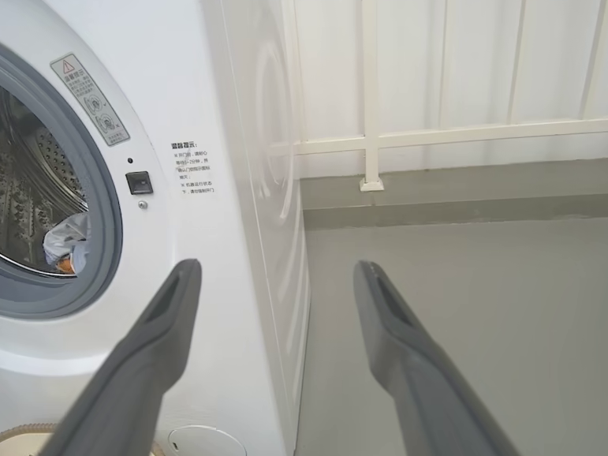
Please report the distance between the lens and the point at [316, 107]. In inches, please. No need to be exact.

42 inches

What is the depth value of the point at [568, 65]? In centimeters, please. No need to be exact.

101 centimeters

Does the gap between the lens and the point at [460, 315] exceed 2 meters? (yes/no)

no

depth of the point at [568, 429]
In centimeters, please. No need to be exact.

57 centimeters

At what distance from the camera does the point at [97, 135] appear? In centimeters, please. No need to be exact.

31 centimeters

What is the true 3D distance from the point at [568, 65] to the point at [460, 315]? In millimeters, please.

729 millimeters

